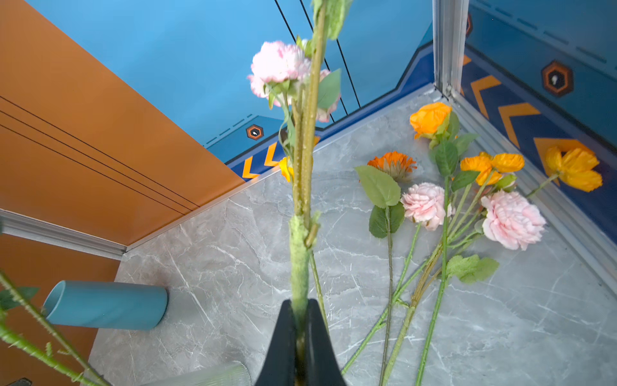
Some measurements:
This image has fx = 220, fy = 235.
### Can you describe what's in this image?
A gripper holds a stem with pink blooms above a grey marbled surface, with more pink and orange flowers lying to the right and a blue cylindrical container on the left.

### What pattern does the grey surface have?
Marble-like white veining

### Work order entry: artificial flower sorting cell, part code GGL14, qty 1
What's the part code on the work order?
The part code is GGL14.

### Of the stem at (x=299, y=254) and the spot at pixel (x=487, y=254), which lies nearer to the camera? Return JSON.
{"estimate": "stem at (x=299, y=254)"}

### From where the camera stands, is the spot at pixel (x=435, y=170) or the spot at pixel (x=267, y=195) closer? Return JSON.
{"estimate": "spot at pixel (x=435, y=170)"}

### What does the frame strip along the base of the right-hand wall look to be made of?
Silvery metal, probably aluminium

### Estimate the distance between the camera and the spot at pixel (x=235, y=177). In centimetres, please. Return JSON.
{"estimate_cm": 67.1}

